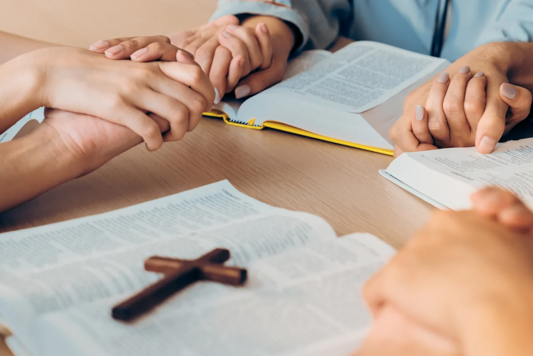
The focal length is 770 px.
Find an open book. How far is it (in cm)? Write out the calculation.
Pixel: (339, 94)
Opposite edges: (207, 115), (448, 64)
Span in pixels = sqrt((448 - 207)^2 + (115 - 64)^2) = 246 px
True span: about 20.0 cm
Distance = focal length * true span / span in pixels = 770 * 20.0 / 246 = 62.6 cm
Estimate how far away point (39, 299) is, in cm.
35.1
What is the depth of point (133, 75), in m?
0.50
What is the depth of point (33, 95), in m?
0.48
